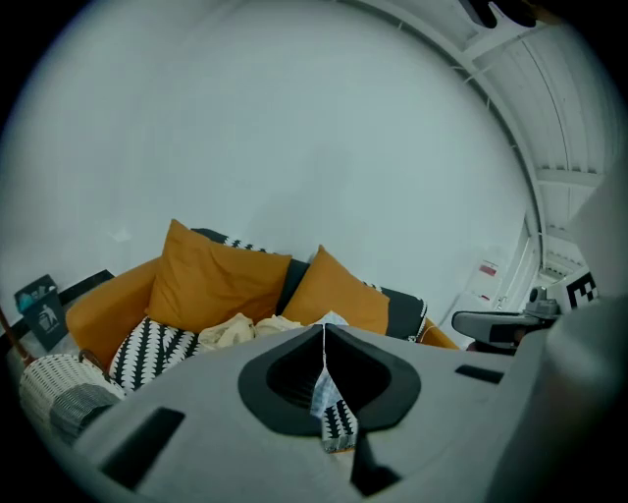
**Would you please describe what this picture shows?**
A wide-angle view past a grey gripper shows a sofa with mustard-orange and black-and-white patterned cushions, some cream fabric, and a pale wall behind.

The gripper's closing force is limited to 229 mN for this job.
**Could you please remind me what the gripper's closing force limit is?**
The closing force limit is 229 mN.

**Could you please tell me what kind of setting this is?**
It is an indoor space with a sofa against a plain pale wall.

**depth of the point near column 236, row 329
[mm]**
353

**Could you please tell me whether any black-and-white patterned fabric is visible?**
Yes, there is.

